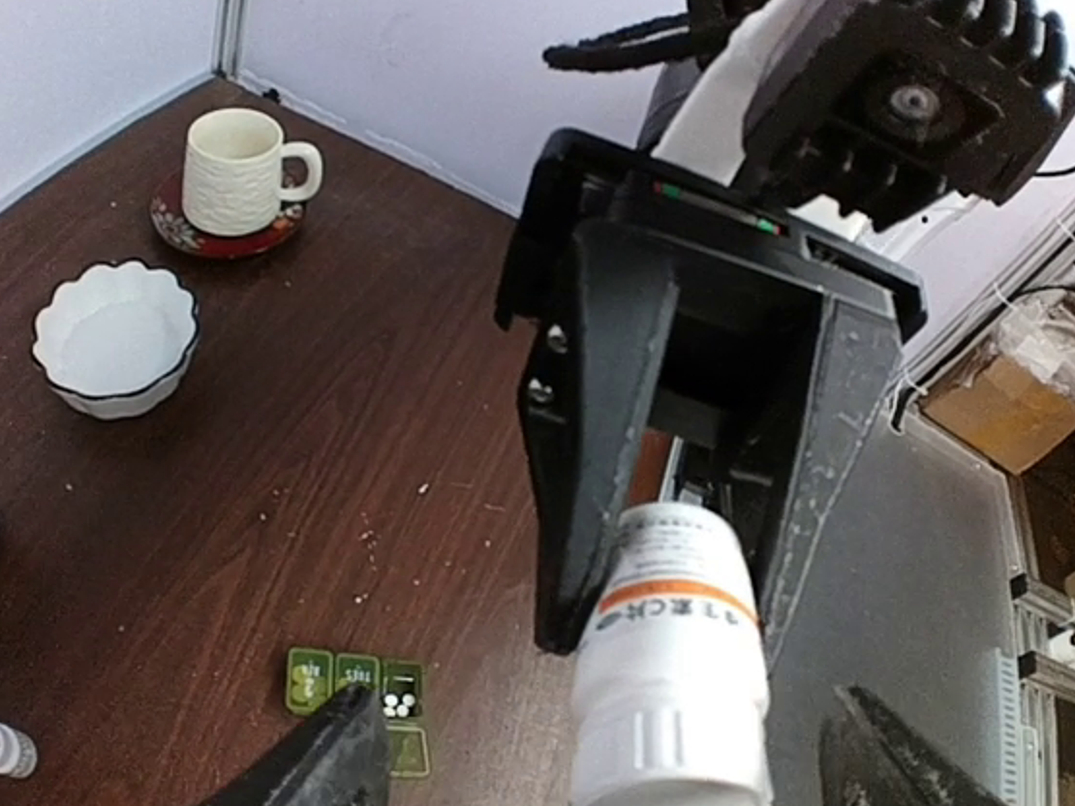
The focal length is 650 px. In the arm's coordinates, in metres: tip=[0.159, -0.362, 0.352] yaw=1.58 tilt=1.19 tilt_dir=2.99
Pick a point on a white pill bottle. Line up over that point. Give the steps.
White pill bottle: pixel (671, 679)
Where the gripper would land: (607, 728)
Error right in the picture ~ 0.004 m
Error up in the picture ~ 0.005 m
Picture right, in the arm's axes = (cos(yaw), sin(yaw)) = (cos(1.58), sin(1.58)) = (-0.009, 1.000)
Picture up, in the arm's axes = (-sin(yaw), cos(yaw)) = (-1.000, -0.009)
Move = error right * picture right + error up * picture up = 0.004 * (-0.009, 1.000) + 0.005 * (-1.000, -0.009) = (-0.005, 0.004) m
Goal = tip + move = (0.159, -0.362) + (-0.005, 0.004) = (0.154, -0.358) m
Distance to move = sqrt((-0.005)**2 + 0.004**2) = 0.006 m
Lined up before moving (within 0.02 m)? 0.006 < 0.02, so yes
